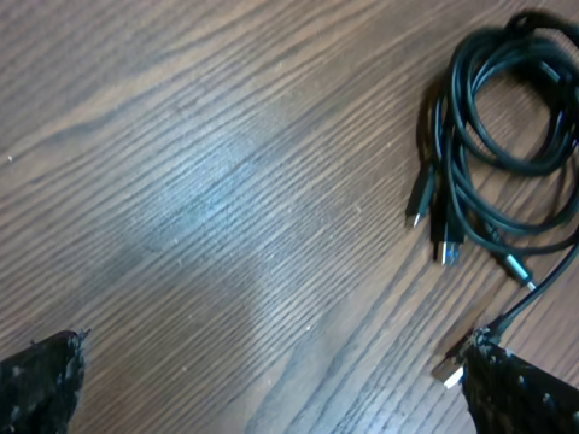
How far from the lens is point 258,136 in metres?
0.21

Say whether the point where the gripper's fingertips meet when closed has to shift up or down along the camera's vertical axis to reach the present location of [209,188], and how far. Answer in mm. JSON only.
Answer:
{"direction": "up", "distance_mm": 48}

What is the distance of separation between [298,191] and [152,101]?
0.09 meters

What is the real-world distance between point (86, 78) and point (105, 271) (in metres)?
0.10

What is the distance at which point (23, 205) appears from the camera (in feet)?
0.60

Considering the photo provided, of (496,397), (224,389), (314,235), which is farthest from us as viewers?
(314,235)

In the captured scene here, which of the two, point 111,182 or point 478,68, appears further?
point 478,68

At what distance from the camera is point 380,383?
20.6 cm

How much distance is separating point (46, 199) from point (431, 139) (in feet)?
0.66

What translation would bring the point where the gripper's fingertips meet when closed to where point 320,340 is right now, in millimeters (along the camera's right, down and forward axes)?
(19, 30, 107)

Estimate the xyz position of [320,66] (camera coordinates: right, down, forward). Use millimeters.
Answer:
(17, -86, 225)

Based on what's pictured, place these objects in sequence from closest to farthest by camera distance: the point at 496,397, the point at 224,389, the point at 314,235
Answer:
the point at 496,397, the point at 224,389, the point at 314,235

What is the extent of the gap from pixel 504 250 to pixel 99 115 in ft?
0.73

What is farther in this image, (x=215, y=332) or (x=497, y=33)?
(x=497, y=33)

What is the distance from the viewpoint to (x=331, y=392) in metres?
0.20

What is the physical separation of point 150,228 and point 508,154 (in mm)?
198

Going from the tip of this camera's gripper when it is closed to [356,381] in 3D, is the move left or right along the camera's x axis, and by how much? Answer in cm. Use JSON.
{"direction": "right", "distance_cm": 3.8}

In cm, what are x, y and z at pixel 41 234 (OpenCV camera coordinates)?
(-11.8, 0.8, 18.2)

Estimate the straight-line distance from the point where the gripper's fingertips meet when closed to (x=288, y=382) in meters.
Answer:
0.11

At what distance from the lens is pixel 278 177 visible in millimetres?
210

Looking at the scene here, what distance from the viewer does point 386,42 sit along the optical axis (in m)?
0.24

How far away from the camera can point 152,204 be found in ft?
0.64

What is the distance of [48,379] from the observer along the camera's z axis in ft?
0.26

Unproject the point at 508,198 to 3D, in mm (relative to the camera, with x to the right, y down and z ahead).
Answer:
(131, -11, 238)

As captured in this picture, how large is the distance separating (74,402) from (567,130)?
0.29 meters

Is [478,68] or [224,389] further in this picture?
[478,68]

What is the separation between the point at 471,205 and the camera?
215 millimetres
